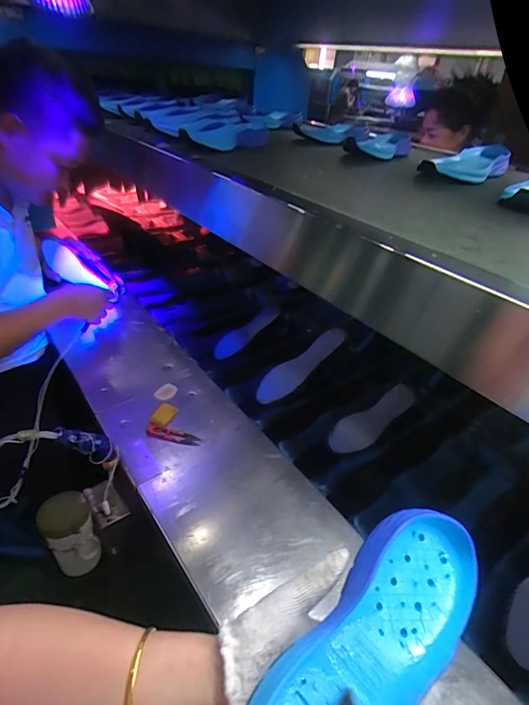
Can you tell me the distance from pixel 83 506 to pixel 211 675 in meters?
0.454

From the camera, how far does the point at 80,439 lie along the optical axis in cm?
58.8

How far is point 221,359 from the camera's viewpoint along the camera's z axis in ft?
3.391

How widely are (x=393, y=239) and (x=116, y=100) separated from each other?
119.7cm

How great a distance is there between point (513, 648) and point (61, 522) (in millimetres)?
673

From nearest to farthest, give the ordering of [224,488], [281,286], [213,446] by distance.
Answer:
[224,488] < [213,446] < [281,286]

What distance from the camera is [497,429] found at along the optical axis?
89.9 cm

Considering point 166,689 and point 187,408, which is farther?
point 187,408

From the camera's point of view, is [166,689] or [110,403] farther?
[110,403]

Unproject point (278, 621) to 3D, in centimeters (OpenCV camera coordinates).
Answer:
(1.1, 20.4, 29.9)

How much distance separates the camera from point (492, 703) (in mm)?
448

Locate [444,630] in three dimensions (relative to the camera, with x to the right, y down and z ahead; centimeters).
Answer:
(13.9, 21.5, 30.5)

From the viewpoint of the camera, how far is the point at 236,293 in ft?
4.540

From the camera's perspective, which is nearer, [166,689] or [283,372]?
[166,689]

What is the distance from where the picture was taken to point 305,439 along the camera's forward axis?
0.814 meters

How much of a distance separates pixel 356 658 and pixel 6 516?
1.205 m

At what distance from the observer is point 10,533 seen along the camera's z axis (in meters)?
1.156

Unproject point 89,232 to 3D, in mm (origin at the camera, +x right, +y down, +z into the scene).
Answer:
(-789, -540, 1775)

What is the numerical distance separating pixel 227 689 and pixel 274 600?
63 millimetres

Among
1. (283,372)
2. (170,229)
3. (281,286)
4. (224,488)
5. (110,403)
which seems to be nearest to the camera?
(224,488)

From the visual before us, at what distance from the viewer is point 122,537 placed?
67.5 cm

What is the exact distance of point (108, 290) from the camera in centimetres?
101.2

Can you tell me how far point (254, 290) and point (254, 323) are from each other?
367 millimetres
